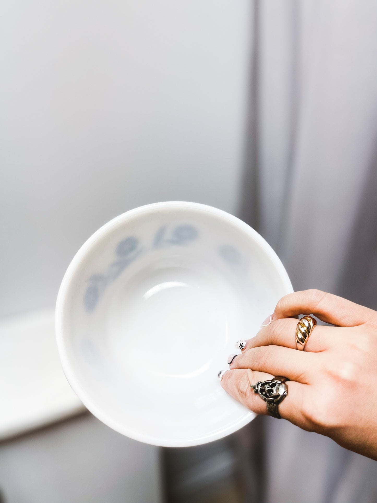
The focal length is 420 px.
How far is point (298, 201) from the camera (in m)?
0.301
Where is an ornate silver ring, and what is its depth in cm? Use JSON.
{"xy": [272, 393], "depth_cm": 21.6}
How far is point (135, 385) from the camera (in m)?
0.288
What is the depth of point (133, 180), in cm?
36.6
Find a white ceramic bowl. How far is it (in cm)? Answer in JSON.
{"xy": [164, 320], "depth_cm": 30.9}
